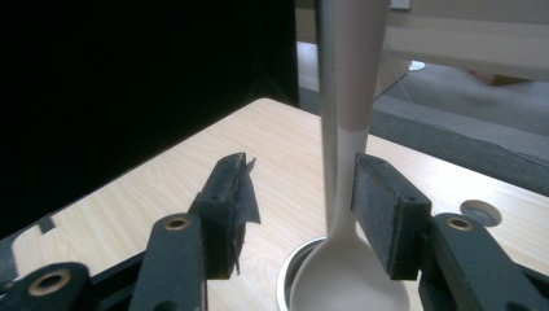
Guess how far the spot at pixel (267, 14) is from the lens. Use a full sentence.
The camera depth at the spot at pixel (267, 14) is 1208 mm.

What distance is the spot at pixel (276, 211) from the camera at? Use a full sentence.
From the viewpoint of this photo, the spot at pixel (276, 211) is 445 mm away.

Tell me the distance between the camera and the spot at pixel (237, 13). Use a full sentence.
The spot at pixel (237, 13) appears at a camera distance of 1091 mm.

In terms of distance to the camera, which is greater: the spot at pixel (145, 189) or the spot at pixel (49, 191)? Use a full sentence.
Of the spot at pixel (145, 189) and the spot at pixel (49, 191), the more remote from the camera is the spot at pixel (49, 191).

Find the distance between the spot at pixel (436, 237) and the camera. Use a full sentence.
The distance from the camera to the spot at pixel (436, 237) is 65 mm.

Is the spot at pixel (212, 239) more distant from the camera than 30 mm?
Yes

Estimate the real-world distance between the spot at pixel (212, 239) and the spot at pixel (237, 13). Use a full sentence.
The spot at pixel (212, 239) and the spot at pixel (237, 13) are 1174 mm apart.

